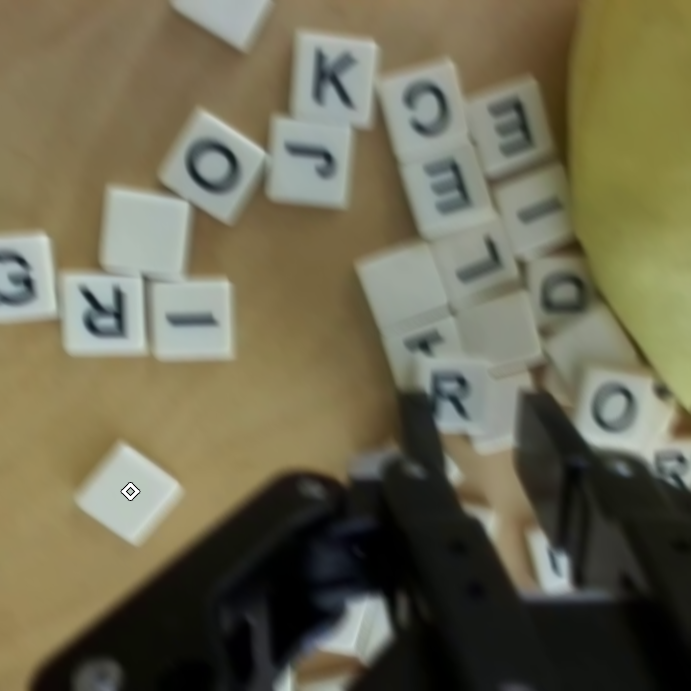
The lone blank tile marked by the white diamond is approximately 0.019 meters in width.
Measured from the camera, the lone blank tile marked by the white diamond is 0.176 meters away.
